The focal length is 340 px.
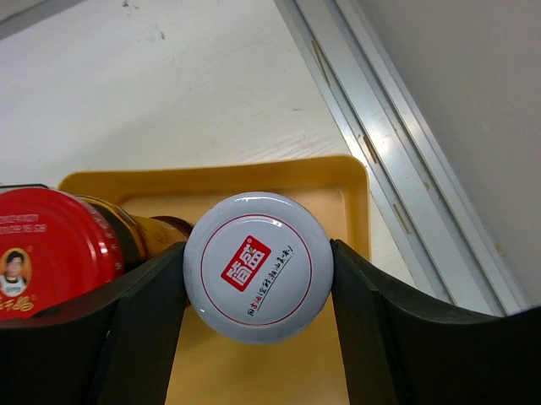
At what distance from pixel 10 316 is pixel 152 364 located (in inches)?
2.02

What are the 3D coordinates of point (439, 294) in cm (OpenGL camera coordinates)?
(11.7, -6.3, -23.3)

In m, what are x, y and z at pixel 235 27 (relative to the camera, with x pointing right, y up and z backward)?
(-0.029, 0.142, -0.265)

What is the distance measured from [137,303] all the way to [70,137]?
228mm

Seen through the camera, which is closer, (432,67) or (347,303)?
(347,303)

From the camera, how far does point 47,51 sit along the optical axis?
27.6 centimetres

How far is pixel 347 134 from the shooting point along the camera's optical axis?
25.9cm

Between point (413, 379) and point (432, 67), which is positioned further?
point (432, 67)

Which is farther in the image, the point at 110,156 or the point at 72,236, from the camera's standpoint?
the point at 110,156

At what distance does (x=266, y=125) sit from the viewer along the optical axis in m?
0.252

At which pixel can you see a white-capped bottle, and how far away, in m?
(257, 268), 0.125 m

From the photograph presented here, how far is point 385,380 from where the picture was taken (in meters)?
0.077

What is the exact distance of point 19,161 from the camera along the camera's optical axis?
0.863ft

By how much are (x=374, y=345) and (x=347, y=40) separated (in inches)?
10.09

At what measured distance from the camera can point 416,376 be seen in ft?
0.203

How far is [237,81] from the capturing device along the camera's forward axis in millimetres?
258

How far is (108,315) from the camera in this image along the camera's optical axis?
0.074 metres

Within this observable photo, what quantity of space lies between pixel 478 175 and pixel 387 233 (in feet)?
0.247
